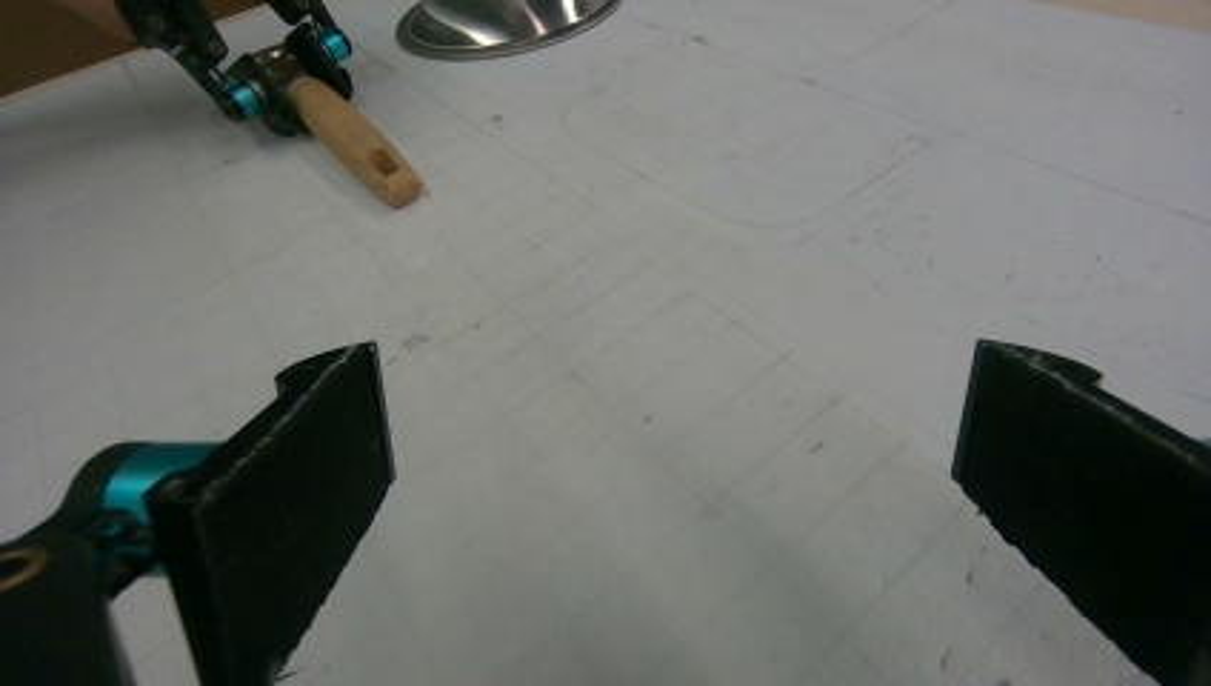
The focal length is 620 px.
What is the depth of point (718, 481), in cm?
15.4
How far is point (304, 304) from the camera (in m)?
0.225
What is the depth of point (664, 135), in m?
0.268
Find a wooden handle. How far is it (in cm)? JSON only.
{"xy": [338, 124], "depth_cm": 28.1}
